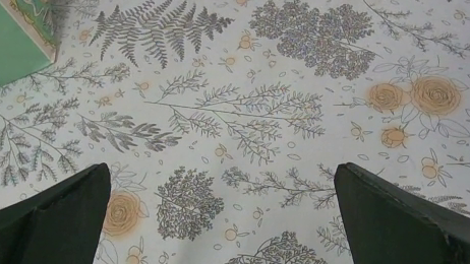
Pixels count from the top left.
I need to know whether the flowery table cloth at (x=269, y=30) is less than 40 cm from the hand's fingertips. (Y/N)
Y.

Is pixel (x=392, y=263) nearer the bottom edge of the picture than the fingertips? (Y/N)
Y.

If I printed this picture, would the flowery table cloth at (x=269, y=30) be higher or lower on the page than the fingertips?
Higher.

